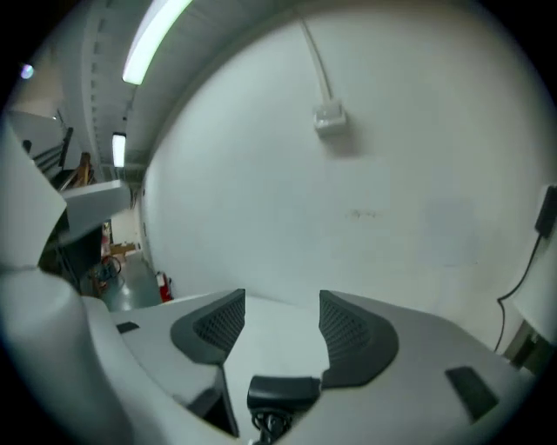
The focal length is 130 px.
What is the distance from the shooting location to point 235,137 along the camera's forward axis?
0.494 metres

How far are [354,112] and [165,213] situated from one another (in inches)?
61.20

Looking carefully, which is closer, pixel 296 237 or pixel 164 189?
pixel 296 237

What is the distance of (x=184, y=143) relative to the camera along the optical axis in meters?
0.798

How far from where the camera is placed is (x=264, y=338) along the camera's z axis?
0.972 ft

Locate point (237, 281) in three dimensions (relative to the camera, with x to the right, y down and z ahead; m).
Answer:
(-0.192, 0.270, 0.550)

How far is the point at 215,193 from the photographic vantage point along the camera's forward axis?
59.5cm

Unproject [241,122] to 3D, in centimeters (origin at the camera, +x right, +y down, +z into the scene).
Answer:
(-16.1, -41.7, 46.8)

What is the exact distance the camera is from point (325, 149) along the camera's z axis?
0.316m

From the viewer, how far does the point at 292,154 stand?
0.367 metres

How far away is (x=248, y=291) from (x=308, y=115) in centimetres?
68.4

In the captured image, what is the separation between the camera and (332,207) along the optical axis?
0.324m

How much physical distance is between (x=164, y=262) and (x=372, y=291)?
187.8cm

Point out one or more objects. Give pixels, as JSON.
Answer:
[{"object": "dryer", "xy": [280, 393]}]

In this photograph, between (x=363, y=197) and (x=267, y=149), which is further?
(x=267, y=149)

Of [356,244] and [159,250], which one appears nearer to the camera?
[356,244]

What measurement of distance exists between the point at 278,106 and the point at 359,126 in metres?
0.286

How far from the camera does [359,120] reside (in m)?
0.255
